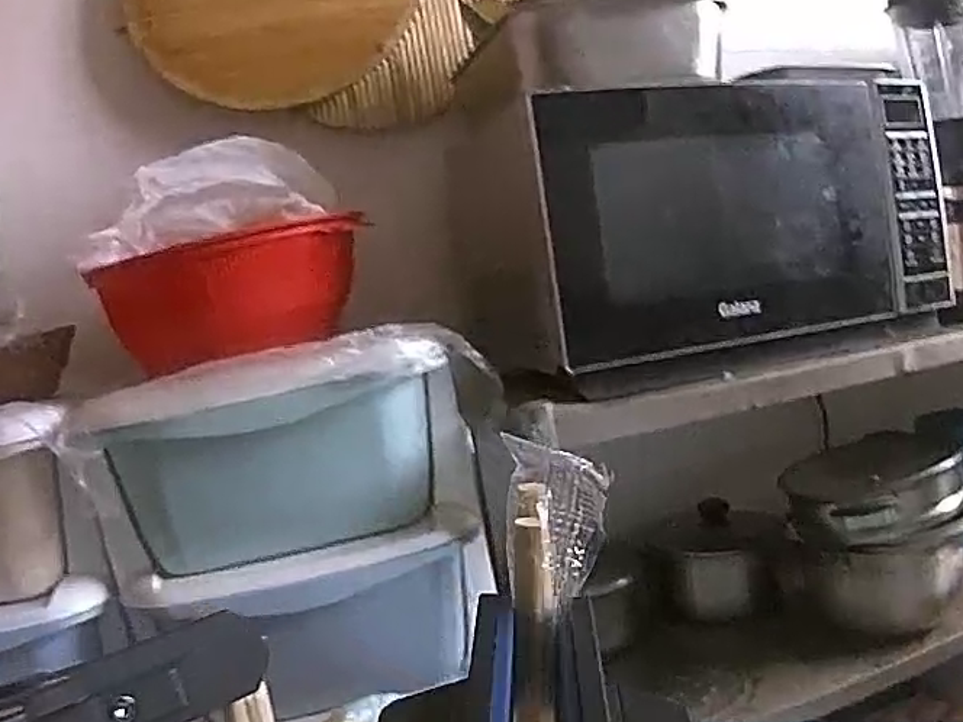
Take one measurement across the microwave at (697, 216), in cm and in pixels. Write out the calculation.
Actual size ≈ 25.8 cm
Edges: (684, 79), (710, 351)
Size in pixels = √((710 − 684)² + (351 − 79)²) = 273 px
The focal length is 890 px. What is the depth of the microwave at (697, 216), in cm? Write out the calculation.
Depth = focal length × actual size / size in pixels = 890 × 25.8 / 273 = 84.1 cm
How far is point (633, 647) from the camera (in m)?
1.039
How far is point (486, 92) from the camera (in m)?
0.902
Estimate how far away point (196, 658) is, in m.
0.159
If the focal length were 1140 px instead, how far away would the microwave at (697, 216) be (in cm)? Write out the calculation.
Depth = focal length × actual size / size in pixels = 1140 × 25.8 / 273 = 107.7 cm
